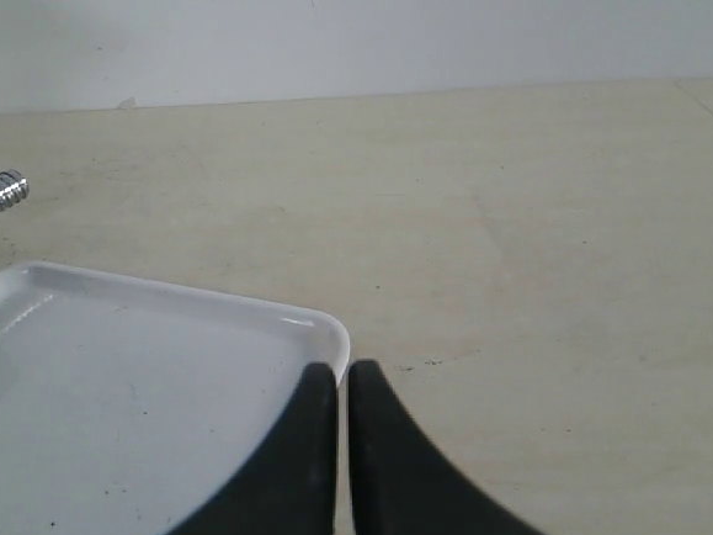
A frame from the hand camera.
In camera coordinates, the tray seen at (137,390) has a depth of 347 mm.
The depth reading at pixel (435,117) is 620 mm.
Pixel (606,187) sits 498 mm from the camera.
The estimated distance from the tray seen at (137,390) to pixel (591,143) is 441 mm.
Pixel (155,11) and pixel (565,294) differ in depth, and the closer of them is pixel (565,294).
